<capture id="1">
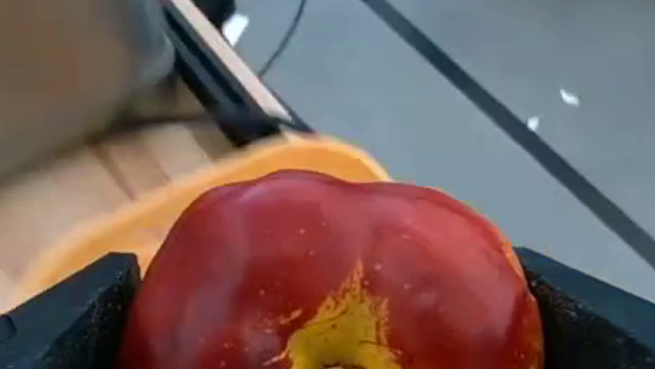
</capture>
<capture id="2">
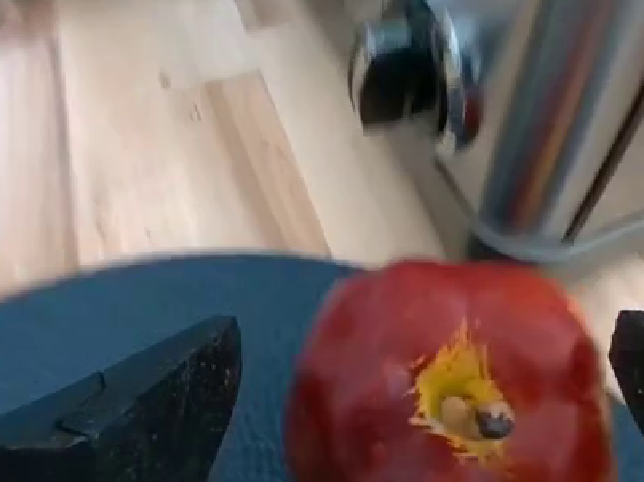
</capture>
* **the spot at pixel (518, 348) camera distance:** 94 millimetres.
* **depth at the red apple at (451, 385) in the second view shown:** 92 millimetres.
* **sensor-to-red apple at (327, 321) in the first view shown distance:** 76 millimetres.
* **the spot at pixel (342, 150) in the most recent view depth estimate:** 232 millimetres.
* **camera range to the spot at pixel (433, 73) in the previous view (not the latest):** 1664 millimetres.
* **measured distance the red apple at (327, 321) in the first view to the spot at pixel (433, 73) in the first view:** 1653 millimetres.
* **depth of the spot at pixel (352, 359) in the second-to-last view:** 77 millimetres.
